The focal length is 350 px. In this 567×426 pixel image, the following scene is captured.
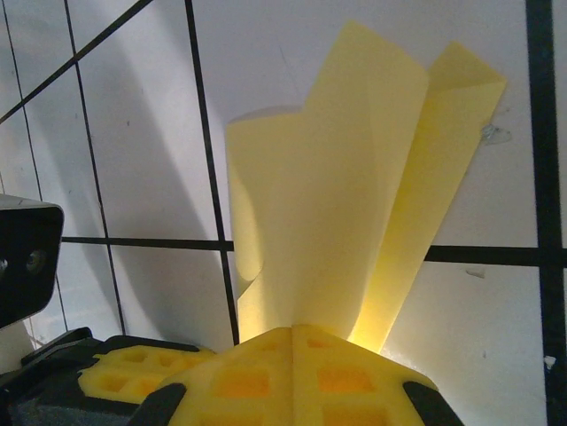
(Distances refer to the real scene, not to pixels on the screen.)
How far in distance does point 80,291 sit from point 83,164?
92 millimetres

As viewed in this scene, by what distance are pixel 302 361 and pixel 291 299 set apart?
4.1 centimetres

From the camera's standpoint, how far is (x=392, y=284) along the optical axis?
9.1 cm

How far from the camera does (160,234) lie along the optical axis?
0.16m

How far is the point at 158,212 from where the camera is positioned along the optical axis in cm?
15.8

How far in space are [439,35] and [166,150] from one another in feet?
0.36

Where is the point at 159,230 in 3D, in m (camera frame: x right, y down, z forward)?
(-0.056, 0.006, 0.160)

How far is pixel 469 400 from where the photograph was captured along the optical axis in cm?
8.4

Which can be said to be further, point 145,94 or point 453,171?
point 145,94

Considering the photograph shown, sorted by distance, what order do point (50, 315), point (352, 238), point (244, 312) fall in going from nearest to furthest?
point (352, 238) → point (244, 312) → point (50, 315)

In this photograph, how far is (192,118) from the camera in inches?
5.21

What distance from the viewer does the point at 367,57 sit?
8.5cm

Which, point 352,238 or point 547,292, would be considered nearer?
point 547,292

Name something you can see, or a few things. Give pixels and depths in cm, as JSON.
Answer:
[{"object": "paper", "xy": [337, 177], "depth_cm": 9.4}]

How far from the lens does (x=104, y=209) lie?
194mm

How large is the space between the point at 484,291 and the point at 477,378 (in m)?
0.02

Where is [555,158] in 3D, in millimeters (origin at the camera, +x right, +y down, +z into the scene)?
(52, -11, 66)

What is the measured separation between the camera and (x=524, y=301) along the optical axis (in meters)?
0.07
